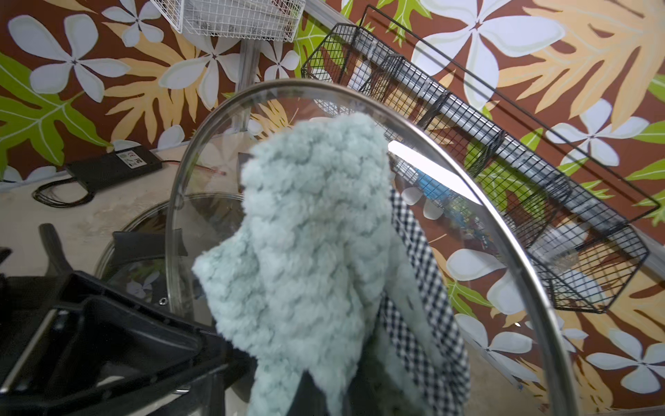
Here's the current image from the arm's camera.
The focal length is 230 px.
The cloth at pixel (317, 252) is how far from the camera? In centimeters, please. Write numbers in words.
Seven centimetres
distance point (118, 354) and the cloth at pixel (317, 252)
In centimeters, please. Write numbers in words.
Thirteen centimetres
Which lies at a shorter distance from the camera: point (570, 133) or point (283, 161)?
Point (283, 161)
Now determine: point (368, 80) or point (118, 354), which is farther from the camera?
Point (368, 80)
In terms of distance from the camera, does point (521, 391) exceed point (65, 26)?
Yep
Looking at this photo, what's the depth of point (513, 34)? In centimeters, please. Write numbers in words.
Thirty-seven centimetres
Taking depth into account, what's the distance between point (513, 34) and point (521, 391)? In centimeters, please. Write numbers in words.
Seventy-four centimetres
